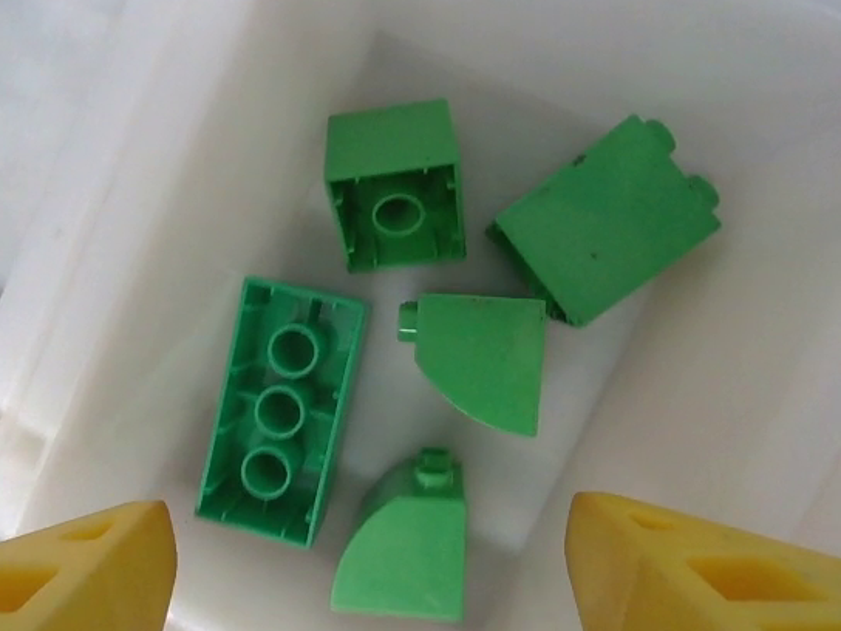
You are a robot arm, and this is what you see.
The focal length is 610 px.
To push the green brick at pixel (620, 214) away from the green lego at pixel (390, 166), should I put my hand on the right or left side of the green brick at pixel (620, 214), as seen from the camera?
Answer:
left
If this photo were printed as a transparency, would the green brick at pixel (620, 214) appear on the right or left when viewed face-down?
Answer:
left
